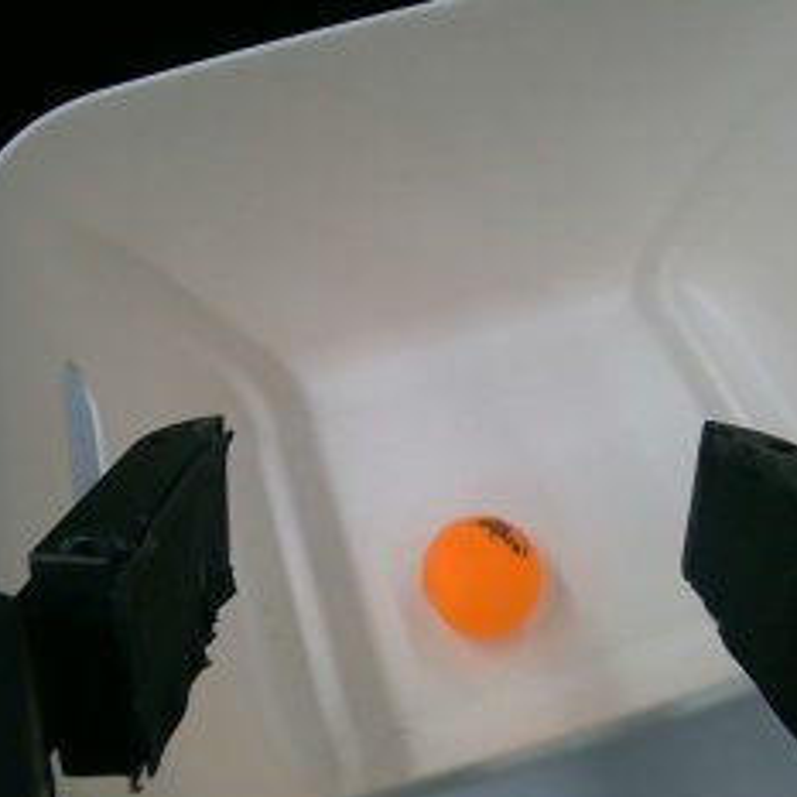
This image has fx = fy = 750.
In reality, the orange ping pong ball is 4.0 centimetres wide.
